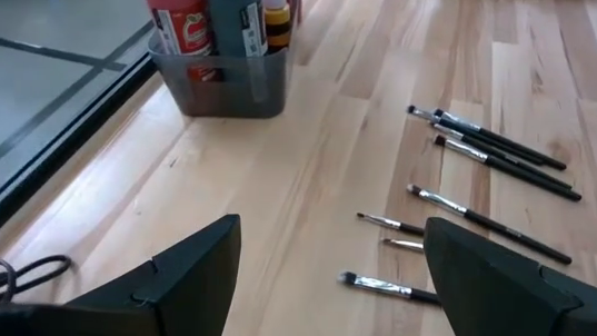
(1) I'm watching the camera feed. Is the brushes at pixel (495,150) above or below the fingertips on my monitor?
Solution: above
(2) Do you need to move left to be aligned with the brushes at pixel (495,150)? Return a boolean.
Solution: false
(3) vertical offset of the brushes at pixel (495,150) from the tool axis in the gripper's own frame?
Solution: down 1.7 inches
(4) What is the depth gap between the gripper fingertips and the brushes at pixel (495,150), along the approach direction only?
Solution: 9.8 inches
